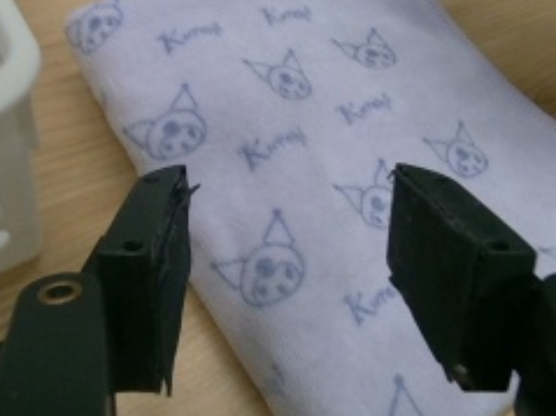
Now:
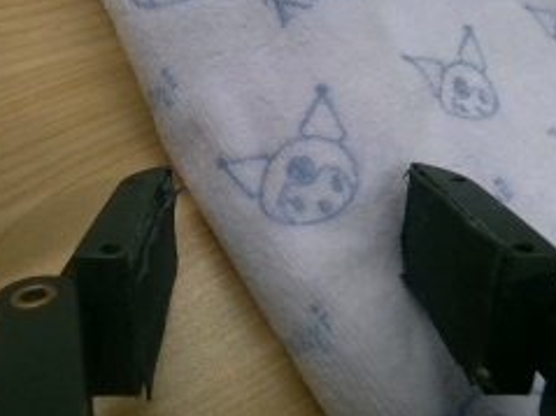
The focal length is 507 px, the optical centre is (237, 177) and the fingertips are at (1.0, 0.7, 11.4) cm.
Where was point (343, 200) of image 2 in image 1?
[294, 283]
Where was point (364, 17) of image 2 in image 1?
[306, 160]
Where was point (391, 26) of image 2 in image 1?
[326, 164]
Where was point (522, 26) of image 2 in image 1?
[421, 155]
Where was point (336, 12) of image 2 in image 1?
[286, 159]
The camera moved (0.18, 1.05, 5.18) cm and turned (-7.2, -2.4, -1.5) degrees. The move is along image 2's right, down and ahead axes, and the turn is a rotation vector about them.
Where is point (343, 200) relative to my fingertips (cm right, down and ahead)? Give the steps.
Same point in image 1: (294, 283)
Lens distortion: small
Without the rotation = (294, 283) rotated by (7.2, 2.4, 1.5) degrees = (312, 220)
Disparity in x = 312 - 343 = -31 px
Pixels from centre = 312 - 237 = 75 px
Depth = (focal length · move right - pixels from centre · move ahead) / disparity = (507 · 0.18 - 75 · 5.18) / (-31) = (91.26 - 388.5) / (-31) = -297.24 / (-31) = 9.6 cm
Right of the camera = (x - centre x) · depth / focal length = (343 - 237) · 9.6 / 507 = 2.0 cm
Down from the camera = (y - centre y) · depth / focal length = (200 - 177) · 9.6 / 507 = 0.4 cm
From the fingertips = (right, down, depth) - fingertips = (2.0, 0.4, 9.6) - (1.0, 0.7, 11.4) = (1.0, -0.3, -1.8) cm
Is that point where the fingertips would close? yes
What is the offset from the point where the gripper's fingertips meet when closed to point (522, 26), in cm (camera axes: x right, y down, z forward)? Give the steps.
Same point in image 1: (421, 155)
Lens distortion: small
Without the rotation = (421, 155) rotated by (7.2, 2.4, 1.5) degrees = (449, 95)
Disparity in x = 449 - 522 = -73 px
Pixels from centre = 449 - 237 = 212 px
Depth = (focal length · move right - pixels from centre · move ahead) / disparity = (507 · 0.18 - 212 · 5.18) / (-73) = (91.26 - 1098.16) / (-73) = -1006.9 / (-73) = 13.8 cm
Right of the camera = (x - centre x) · depth / focal length = (522 - 237) · 13.8 / 507 = 7.8 cm
Down from the camera = (y - centre y) · depth / focal length = (26 - 177) · 13.8 / 507 = -4.1 cm
From the fingertips = (right, down, depth) - fingertips = (7.8, -4.1, 13.8) - (1.0, 0.7, 11.4) = (6.8, -4.8, 2.4) cm
Is that point where the fingertips would close? no
